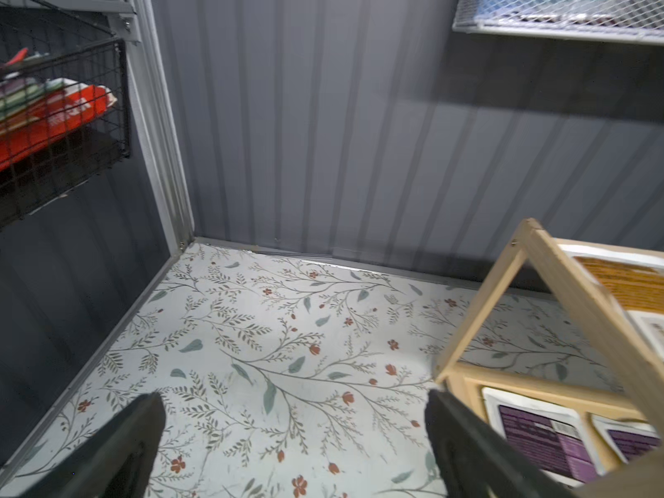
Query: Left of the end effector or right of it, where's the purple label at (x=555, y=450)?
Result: Right, no doubt.
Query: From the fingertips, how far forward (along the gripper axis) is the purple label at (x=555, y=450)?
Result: It's 10.4 centimeters.
